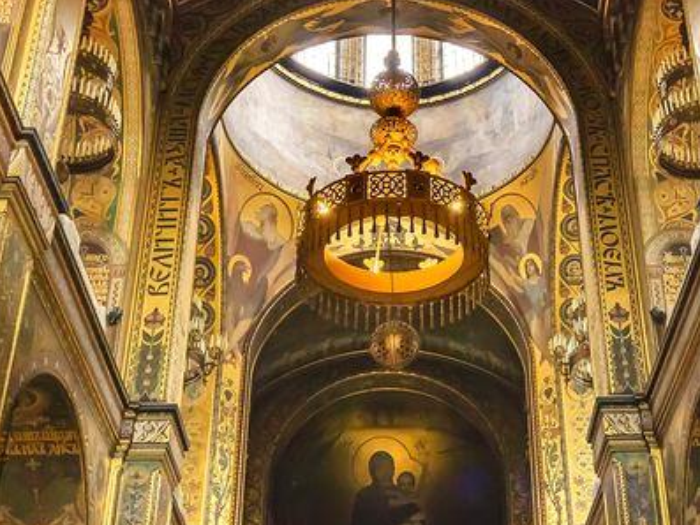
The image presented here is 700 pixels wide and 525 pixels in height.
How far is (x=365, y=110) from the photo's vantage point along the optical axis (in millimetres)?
18401

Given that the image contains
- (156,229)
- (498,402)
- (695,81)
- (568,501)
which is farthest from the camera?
(498,402)

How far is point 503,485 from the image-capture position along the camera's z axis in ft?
69.0

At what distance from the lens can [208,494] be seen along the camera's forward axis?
16.0 m

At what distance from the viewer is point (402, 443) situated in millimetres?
21999

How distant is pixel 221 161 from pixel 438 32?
13.5 ft

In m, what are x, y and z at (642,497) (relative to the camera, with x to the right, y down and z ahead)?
(2.48, 2.00, 9.95)

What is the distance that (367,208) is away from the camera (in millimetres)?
7252

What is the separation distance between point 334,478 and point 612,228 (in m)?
11.6

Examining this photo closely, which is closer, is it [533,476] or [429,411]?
[533,476]

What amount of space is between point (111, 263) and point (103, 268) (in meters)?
0.09

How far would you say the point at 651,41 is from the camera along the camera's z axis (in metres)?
11.3

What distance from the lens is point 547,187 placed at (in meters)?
16.2

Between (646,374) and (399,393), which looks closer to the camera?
(646,374)

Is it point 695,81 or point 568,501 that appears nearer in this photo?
point 695,81

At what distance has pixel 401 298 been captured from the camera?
25.9 ft

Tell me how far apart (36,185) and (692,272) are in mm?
4671

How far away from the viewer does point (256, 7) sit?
13.1 metres

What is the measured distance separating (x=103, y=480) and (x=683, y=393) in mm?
4784

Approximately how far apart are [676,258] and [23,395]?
5.67 m

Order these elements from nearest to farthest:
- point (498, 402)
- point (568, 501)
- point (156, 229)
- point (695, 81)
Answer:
point (695, 81) < point (156, 229) < point (568, 501) < point (498, 402)

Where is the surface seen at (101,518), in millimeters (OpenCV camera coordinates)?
(-1987, 2070, 9827)

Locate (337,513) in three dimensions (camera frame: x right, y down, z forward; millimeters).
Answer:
(-205, 4568, 21779)
